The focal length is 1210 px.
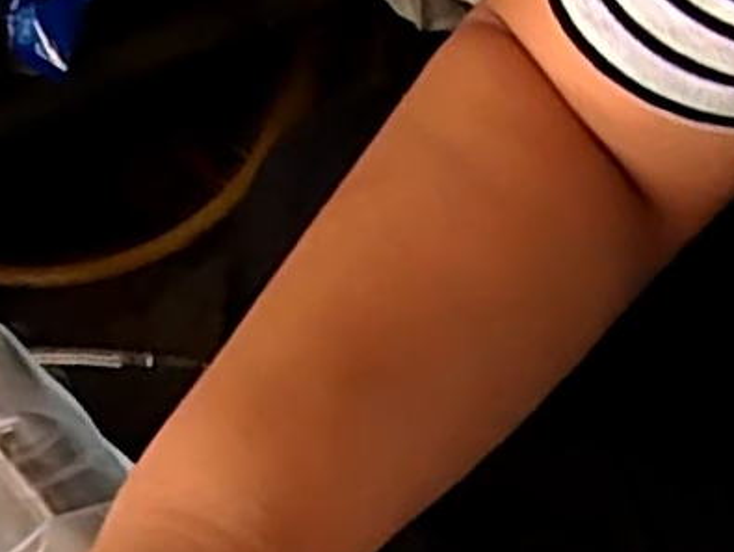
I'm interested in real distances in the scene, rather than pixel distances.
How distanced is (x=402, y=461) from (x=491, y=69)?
0.122m

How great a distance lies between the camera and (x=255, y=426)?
24.6 cm

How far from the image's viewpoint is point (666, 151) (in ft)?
1.111

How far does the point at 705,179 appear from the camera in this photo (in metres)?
0.345

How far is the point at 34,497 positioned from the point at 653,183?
0.719 feet

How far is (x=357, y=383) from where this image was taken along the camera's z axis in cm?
26.1

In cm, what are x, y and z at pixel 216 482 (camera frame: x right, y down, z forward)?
(-3.0, 4.1, 23.7)

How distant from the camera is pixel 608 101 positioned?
328 millimetres

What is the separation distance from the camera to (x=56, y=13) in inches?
20.97

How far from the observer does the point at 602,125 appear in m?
0.331

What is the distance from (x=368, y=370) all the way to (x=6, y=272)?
0.734 meters

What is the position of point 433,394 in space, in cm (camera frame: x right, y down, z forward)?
(1.5, 2.7, 27.8)

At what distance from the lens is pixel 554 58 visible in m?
0.328

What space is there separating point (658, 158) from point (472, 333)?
0.088 m

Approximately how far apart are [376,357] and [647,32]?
0.108 metres

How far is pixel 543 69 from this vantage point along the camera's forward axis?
32.9 centimetres

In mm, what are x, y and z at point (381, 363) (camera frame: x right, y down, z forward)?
(3, 19, 267)
